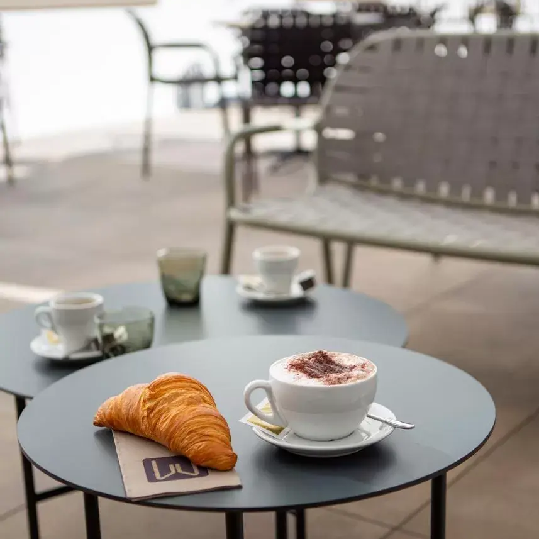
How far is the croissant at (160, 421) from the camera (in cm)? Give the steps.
Edge pixels: (99, 406), (237, 460)
True size across the view ≈ 14.8 cm
Size in pixels = √((237 - 99)² + (460 - 406)²) = 148 px
Focal length ≈ 1020 px
Distance = focal length · true size / size in pixels = 1020 · 14.8 / 148 = 102.0 cm
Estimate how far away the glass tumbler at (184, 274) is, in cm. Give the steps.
Edge pixels: (181, 248), (181, 307)
True size across the view ≈ 9.7 cm
Size in pixels = 307 - 248 = 59 px
Distance = focal length · true size / size in pixels = 1020 · 9.7 / 59 = 167.7 cm
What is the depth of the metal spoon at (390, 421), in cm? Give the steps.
Edge pixels: (366, 416), (414, 429)
True size across the view ≈ 5.0 cm
Size in pixels = √((414 - 366)² + (429 - 416)²) = 50 px
Distance = focal length · true size / size in pixels = 1020 · 5.0 / 50 = 102.0 cm
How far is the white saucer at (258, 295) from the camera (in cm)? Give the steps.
Edge pixels: (236, 287), (305, 294)
True size across the view ≈ 11.6 cm
Size in pixels = √((305 - 236)² + (294 - 287)²) = 69 px
Distance = focal length · true size / size in pixels = 1020 · 11.6 / 69 = 171.5 cm
